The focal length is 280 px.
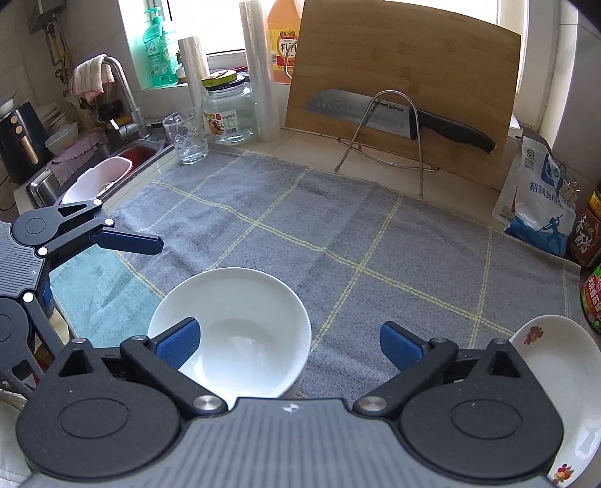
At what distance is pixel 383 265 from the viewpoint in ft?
1.016

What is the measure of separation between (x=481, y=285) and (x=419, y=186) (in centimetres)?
19.3

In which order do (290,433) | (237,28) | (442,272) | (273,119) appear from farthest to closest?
(237,28) > (273,119) > (442,272) > (290,433)

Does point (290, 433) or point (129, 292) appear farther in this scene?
point (129, 292)

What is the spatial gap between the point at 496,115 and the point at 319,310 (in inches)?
13.92

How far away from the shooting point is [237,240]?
14.03 inches

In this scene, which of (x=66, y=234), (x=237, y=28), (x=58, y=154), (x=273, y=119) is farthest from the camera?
(x=58, y=154)

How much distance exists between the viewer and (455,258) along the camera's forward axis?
0.304 metres

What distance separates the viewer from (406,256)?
31.5cm

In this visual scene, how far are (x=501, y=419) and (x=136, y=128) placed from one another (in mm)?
867

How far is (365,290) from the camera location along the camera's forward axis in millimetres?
291

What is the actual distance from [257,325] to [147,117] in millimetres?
930

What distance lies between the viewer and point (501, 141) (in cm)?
27.8

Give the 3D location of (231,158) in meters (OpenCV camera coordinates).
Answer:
(-0.110, -0.186, 0.500)

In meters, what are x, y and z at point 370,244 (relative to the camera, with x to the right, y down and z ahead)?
(0.098, -0.015, 0.332)

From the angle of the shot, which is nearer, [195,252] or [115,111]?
[195,252]

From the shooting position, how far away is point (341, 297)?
28.8cm

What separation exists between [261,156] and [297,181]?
0.371 feet

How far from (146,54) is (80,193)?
0.499 m

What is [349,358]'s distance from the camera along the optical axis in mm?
245

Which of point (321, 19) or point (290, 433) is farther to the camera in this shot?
point (321, 19)

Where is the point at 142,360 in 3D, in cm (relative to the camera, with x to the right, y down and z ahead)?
(-4.2, 3.0, 6.9)

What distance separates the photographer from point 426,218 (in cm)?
35.1
